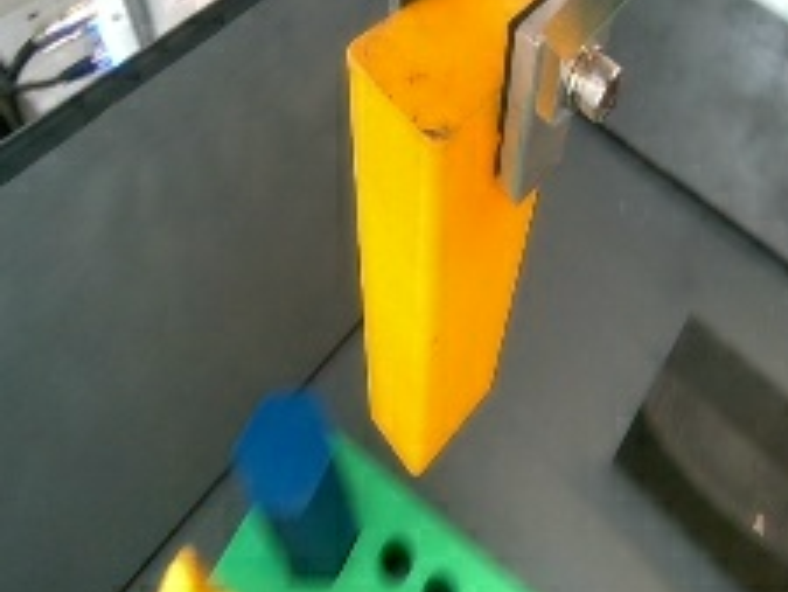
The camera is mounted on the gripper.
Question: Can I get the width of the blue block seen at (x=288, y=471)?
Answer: Edge to edge, the blue block seen at (x=288, y=471) spans 1.6 inches.

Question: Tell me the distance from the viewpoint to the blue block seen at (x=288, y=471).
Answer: Looking through the camera, the blue block seen at (x=288, y=471) is about 10.4 inches away.

